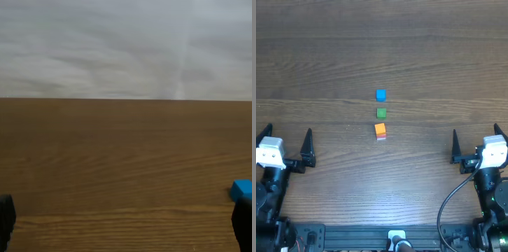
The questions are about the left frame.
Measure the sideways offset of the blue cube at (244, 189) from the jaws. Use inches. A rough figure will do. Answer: 7 inches to the right.
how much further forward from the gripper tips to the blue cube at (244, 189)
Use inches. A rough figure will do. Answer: About 8 inches.
